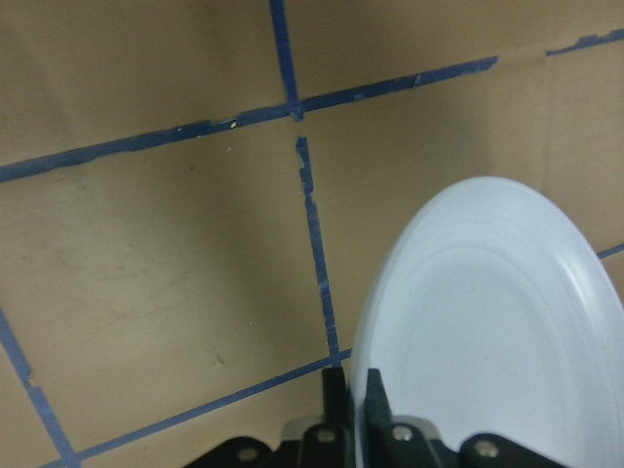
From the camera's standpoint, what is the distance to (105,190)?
1.002 ft

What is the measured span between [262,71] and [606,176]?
37.0 cm

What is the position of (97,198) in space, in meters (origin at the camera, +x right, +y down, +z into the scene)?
(-0.146, -0.025, 0.305)

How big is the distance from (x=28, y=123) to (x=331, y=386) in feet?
0.83

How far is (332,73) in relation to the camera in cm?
33.0

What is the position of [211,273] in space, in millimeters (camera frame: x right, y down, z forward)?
(-81, 29, 352)

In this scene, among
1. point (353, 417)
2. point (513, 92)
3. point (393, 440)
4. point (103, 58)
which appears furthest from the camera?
point (513, 92)

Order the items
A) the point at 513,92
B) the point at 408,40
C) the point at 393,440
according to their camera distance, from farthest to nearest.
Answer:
1. the point at 513,92
2. the point at 408,40
3. the point at 393,440

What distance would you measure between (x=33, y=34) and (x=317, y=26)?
0.18 metres

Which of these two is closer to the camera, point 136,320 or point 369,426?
point 369,426

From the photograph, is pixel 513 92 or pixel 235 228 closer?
pixel 235 228

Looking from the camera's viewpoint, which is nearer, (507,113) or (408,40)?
(408,40)

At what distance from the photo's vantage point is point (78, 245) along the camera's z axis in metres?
0.31

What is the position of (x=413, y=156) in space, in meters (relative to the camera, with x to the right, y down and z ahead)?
(0.083, -0.066, 0.377)

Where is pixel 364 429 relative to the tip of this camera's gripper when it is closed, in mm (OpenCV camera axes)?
(2, -1, -29)

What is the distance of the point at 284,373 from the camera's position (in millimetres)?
410

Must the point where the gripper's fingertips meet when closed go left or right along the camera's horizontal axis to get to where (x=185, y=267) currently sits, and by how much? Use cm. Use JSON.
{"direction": "left", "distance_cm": 11.0}

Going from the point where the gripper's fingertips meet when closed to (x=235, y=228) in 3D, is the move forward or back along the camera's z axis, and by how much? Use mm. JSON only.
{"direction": "forward", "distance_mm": 186}

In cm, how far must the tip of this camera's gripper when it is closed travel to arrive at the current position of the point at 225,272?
21.4

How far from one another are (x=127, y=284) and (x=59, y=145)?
0.11 metres

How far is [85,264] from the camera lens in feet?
1.04

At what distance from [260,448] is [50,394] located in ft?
1.00

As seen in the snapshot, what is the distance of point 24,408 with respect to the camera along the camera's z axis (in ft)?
1.11

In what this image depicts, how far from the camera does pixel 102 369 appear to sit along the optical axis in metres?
0.35

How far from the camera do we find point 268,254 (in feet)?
1.19

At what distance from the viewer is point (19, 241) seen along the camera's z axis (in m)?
0.30

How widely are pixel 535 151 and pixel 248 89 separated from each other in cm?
27.2
